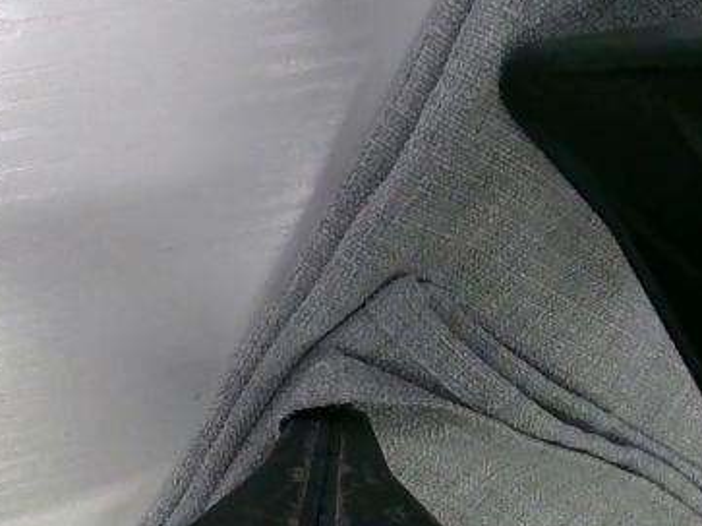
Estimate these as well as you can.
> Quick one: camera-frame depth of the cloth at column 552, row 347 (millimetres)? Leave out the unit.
167
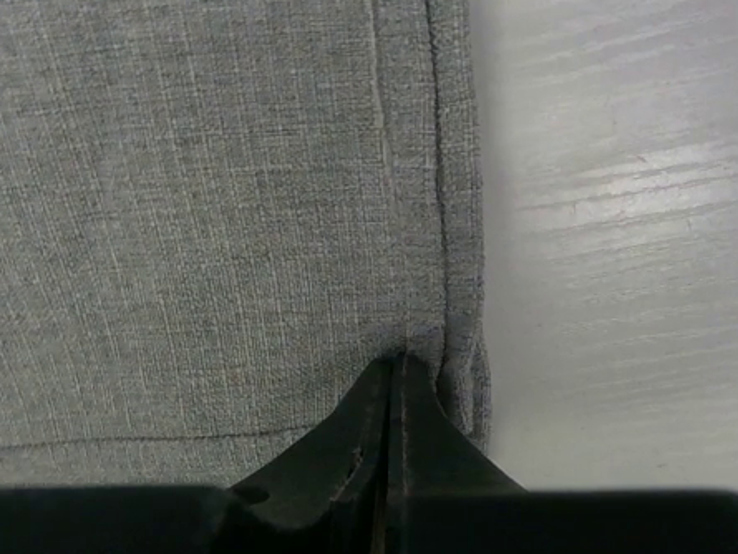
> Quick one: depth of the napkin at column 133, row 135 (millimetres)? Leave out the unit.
135
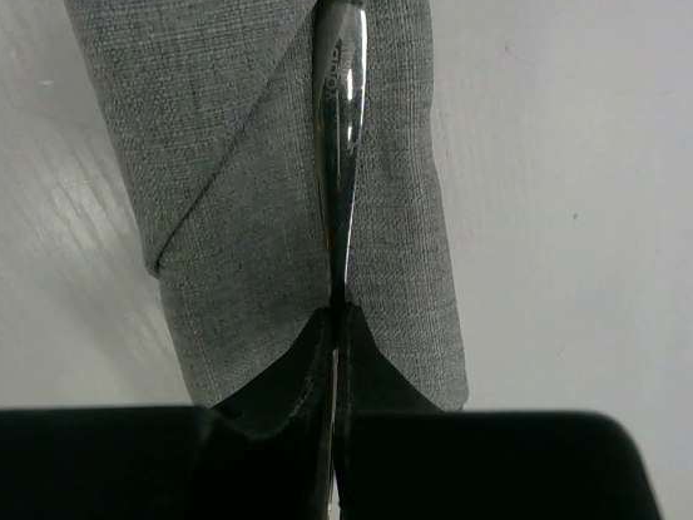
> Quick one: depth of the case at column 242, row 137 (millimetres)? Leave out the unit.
126
